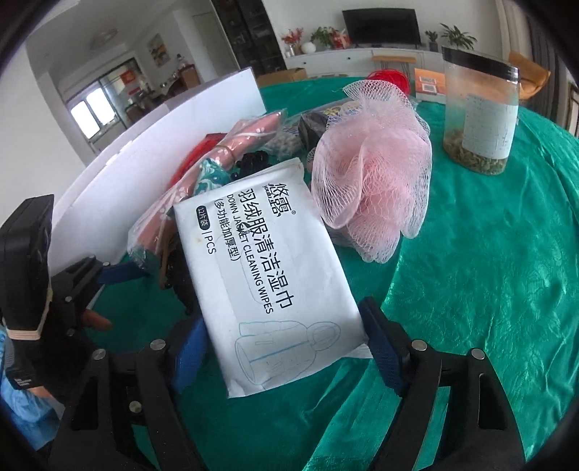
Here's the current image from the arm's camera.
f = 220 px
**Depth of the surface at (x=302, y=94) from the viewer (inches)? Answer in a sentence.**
The camera sees the surface at (x=302, y=94) at a depth of 16.2 inches.

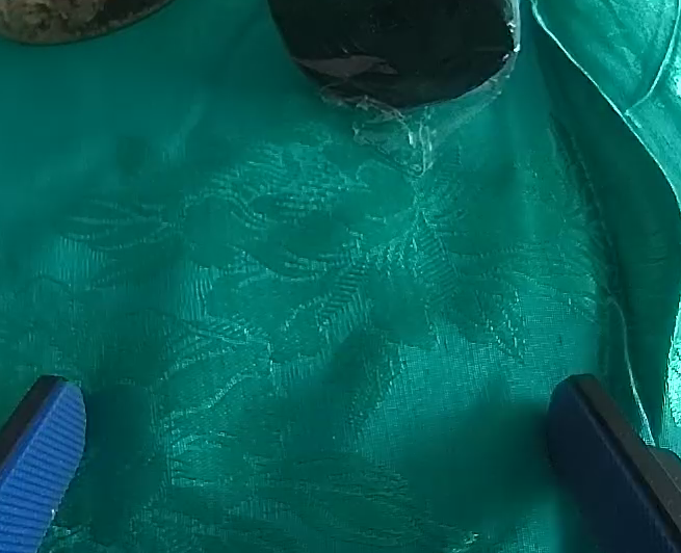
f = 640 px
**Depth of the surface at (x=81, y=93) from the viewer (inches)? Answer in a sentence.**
The camera sees the surface at (x=81, y=93) at a depth of 6.5 inches.

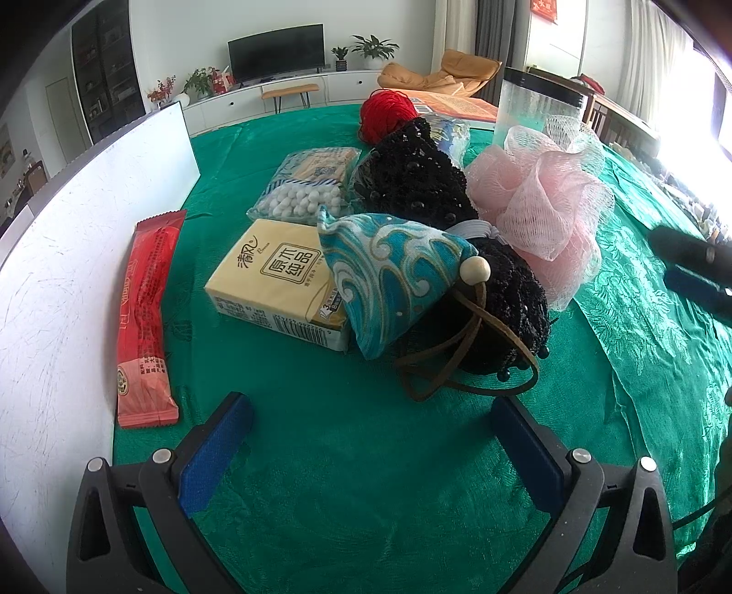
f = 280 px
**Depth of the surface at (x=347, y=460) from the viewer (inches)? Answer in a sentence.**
The camera sees the surface at (x=347, y=460) at a depth of 3.9 inches.

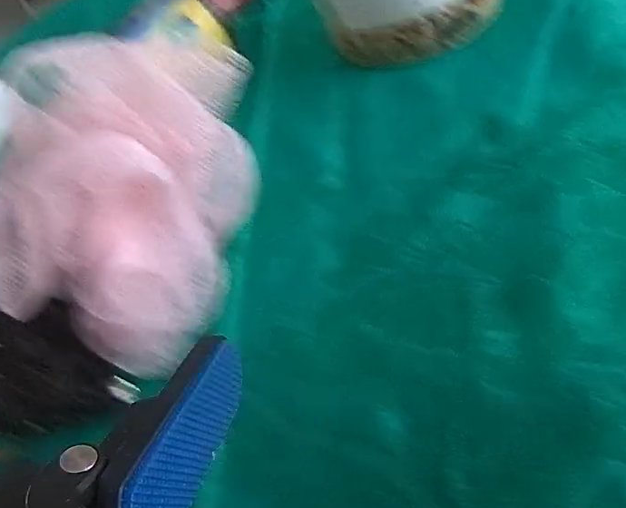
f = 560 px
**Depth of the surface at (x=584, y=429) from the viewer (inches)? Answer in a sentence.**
The camera sees the surface at (x=584, y=429) at a depth of 4.6 inches.

